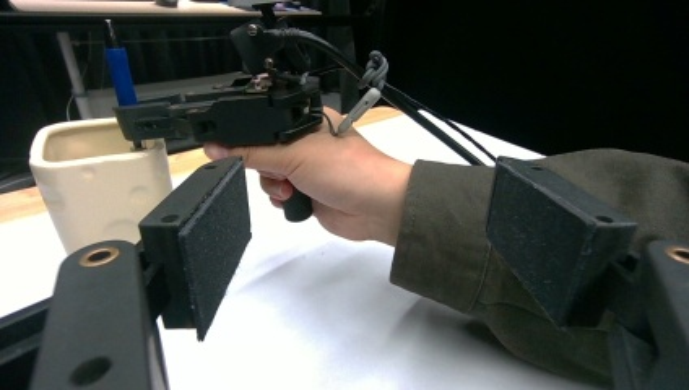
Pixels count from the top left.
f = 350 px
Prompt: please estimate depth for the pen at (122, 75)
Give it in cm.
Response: About 24 cm

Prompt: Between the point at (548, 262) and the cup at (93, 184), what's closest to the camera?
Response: The point at (548, 262)

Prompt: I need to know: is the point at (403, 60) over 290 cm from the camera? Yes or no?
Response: No

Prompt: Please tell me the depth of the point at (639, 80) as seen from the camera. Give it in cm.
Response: About 78 cm

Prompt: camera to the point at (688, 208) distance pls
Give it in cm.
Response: About 18 cm

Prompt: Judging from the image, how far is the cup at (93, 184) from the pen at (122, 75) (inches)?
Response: About 3 in

